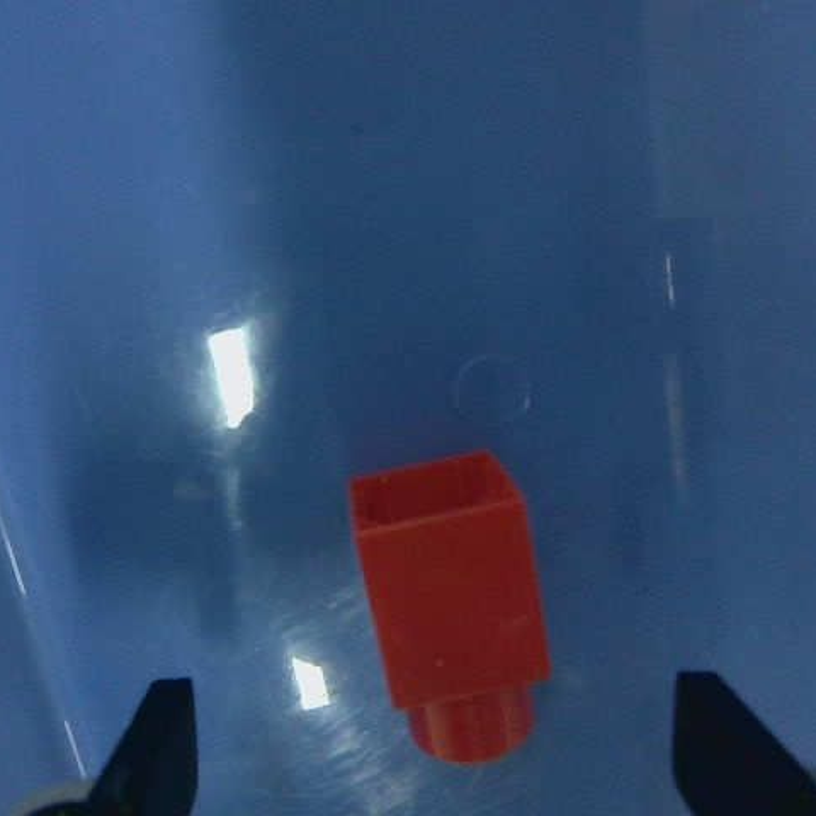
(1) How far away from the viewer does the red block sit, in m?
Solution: Approximately 0.149 m
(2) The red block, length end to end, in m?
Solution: Approximately 0.061 m
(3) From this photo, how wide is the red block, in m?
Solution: Approximately 0.032 m
